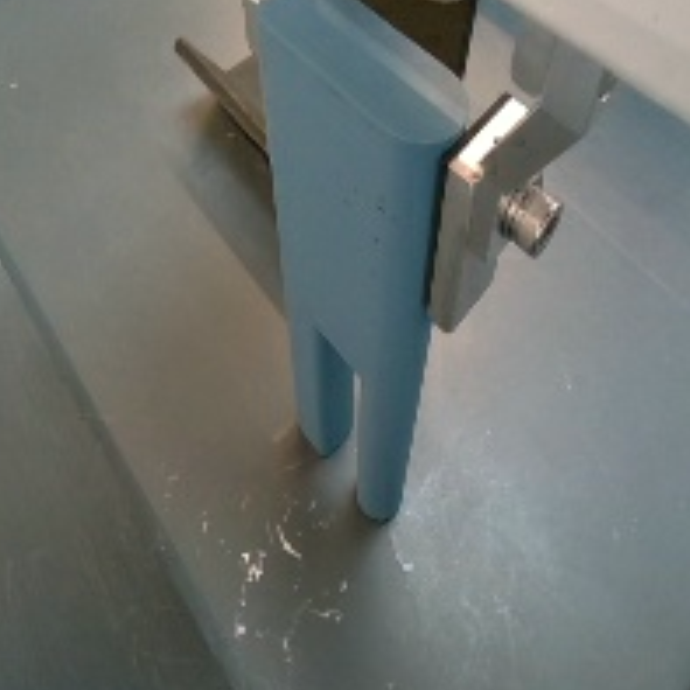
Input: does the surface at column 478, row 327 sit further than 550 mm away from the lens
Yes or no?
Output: No
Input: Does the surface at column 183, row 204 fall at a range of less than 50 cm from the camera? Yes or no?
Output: Yes
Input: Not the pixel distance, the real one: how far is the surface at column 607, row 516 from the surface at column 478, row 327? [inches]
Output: 3.3 in
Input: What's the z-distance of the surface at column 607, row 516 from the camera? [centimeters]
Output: 23.1 cm
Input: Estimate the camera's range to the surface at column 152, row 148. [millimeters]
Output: 312 mm
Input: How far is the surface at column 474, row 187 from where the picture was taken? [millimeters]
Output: 103 mm
